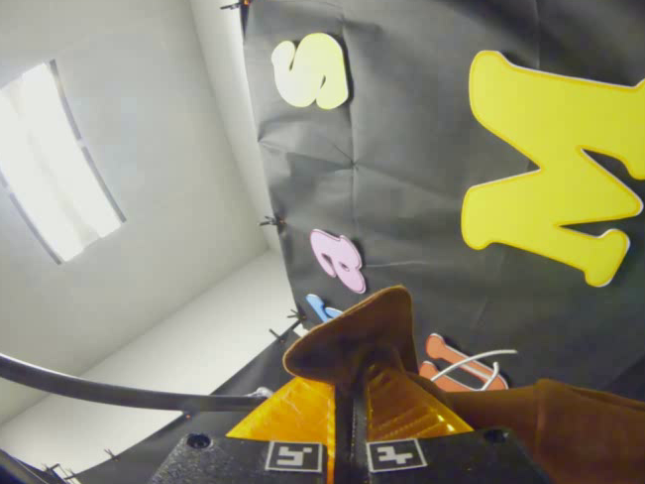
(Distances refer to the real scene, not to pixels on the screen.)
The segment joining point (181,225) and point (109,209) has a length of 0.58 m.
Point (439,197) lies at roughly 0.55 m from the camera.
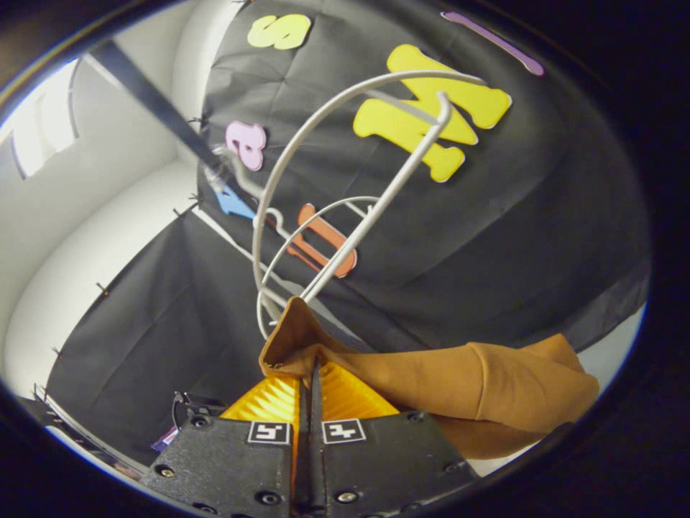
The segment joining point (338,293) and point (317,162) has a length of 0.58 m.
Point (279,271) lies at roughly 1.12 m from the camera.
